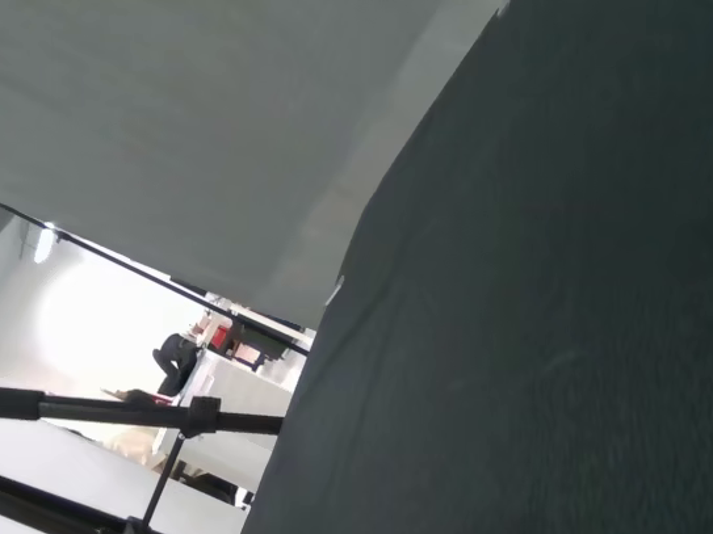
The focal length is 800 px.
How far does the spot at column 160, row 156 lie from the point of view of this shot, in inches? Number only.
79.8

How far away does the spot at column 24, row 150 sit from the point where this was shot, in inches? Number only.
80.3

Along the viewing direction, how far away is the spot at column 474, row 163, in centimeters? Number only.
56.2

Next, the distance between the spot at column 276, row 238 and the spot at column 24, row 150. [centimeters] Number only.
68.0

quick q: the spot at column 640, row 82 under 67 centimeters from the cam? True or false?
true

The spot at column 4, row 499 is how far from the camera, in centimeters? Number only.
81.5

